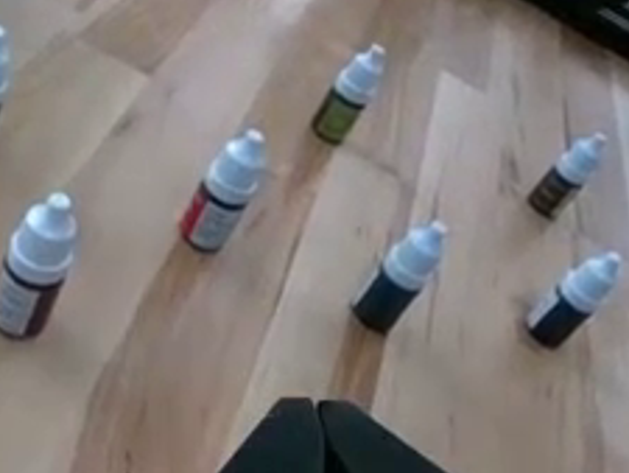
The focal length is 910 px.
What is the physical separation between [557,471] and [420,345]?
6.8 centimetres

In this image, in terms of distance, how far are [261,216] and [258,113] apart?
0.074m

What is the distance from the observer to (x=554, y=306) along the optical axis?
1.258 feet

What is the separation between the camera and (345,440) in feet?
0.299

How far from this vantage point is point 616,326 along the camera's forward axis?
17.01 inches

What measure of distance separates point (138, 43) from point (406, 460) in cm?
35.7

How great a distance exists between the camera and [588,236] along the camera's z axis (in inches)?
19.11

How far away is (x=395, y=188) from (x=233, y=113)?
0.273 ft

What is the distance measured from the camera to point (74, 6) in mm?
410

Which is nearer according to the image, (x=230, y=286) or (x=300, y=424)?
(x=300, y=424)

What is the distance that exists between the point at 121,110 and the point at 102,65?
0.030 metres

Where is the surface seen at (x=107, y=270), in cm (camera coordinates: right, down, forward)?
(-7.0, 1.1, 30.0)

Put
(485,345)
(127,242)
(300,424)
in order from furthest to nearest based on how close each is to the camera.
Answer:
1. (485,345)
2. (127,242)
3. (300,424)

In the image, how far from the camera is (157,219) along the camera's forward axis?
0.332m

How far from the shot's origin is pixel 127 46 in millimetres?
407

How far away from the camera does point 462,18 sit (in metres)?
0.631

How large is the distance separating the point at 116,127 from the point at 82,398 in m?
0.138

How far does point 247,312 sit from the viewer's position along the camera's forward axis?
0.318 metres

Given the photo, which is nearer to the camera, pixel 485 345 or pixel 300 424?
pixel 300 424

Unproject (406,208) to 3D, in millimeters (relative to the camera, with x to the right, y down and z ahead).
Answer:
(41, -12, 419)

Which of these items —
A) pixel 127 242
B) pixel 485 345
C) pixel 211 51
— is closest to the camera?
pixel 127 242

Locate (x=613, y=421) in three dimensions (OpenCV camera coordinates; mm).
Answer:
(121, 76, 376)
